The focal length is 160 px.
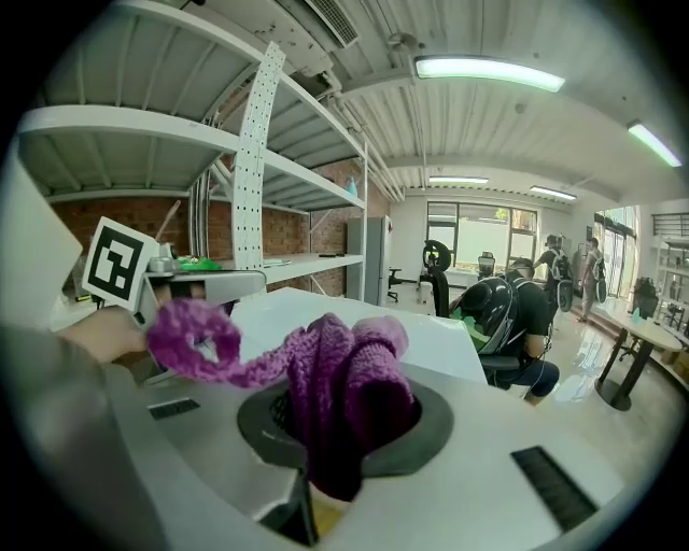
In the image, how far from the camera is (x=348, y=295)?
251.9cm

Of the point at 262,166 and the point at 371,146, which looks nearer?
the point at 262,166

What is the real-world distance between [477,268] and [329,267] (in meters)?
4.855

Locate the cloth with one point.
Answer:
(346,399)

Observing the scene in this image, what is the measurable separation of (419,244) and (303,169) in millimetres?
4401

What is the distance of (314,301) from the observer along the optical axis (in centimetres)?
35.7

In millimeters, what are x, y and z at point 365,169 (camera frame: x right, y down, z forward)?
(149, -869, 1188)

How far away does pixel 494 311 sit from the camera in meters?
0.584

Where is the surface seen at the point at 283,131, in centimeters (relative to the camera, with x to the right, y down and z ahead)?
(-41.3, -93.4, 81.0)

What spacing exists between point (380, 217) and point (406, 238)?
2.741 metres

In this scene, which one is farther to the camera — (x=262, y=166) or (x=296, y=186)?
(x=296, y=186)

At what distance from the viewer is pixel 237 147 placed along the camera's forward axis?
350mm

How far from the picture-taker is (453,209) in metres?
4.004

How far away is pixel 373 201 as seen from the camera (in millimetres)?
3392

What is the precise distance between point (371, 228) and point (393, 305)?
1690mm

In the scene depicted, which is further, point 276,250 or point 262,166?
point 276,250

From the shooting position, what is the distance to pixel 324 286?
2126mm

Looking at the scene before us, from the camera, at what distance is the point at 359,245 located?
7.350 feet
